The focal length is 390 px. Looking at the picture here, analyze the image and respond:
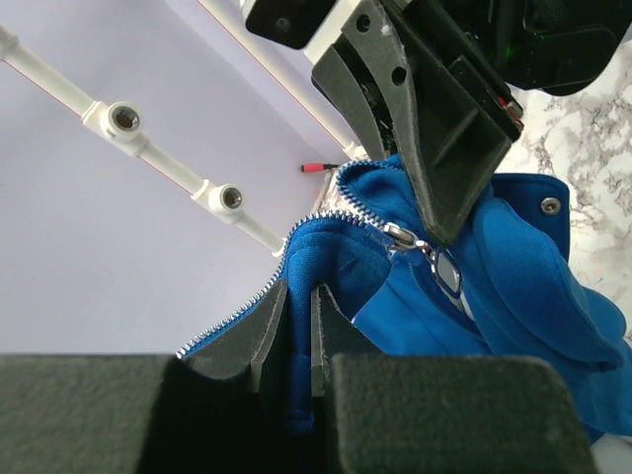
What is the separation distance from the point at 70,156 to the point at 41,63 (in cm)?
24.9

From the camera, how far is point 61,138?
0.617 m

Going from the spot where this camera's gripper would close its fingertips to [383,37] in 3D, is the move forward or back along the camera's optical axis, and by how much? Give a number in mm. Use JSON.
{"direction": "forward", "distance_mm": 29}

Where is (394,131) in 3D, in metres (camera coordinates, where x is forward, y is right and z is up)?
(0.176, 0.034, 0.050)

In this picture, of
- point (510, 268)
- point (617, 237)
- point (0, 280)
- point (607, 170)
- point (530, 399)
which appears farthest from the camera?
point (0, 280)

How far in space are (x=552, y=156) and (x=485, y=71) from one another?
454mm

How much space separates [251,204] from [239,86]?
28.3 centimetres

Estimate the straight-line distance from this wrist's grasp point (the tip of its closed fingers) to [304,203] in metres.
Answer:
0.837

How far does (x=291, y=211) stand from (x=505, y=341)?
78.7 centimetres

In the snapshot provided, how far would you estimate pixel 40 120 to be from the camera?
0.603 metres

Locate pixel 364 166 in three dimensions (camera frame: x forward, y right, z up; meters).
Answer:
(0.162, 0.019, 0.032)

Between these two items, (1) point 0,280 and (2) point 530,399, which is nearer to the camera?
(2) point 530,399

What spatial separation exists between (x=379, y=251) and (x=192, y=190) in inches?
16.32

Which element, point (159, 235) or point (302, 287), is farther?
point (159, 235)

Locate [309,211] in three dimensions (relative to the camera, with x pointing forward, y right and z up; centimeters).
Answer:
(98.5, -2.5, 7.6)

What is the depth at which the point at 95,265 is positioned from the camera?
24.32 inches

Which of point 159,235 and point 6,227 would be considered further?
point 159,235

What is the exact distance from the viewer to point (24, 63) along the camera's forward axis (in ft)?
1.287

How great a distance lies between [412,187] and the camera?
164mm

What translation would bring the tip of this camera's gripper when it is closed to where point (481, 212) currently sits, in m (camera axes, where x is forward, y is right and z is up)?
(0.022, 0.079, 0.032)

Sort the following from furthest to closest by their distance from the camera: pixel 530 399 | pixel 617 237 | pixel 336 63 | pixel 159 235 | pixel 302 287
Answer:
pixel 159 235 → pixel 617 237 → pixel 336 63 → pixel 302 287 → pixel 530 399

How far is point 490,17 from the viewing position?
24.9cm

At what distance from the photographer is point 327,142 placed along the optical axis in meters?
0.997

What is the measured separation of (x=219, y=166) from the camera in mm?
820

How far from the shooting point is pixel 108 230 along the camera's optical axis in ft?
2.098

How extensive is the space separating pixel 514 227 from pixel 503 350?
0.060m

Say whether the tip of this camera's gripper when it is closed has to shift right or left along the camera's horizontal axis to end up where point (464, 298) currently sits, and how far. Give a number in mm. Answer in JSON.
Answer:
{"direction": "right", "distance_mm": 74}
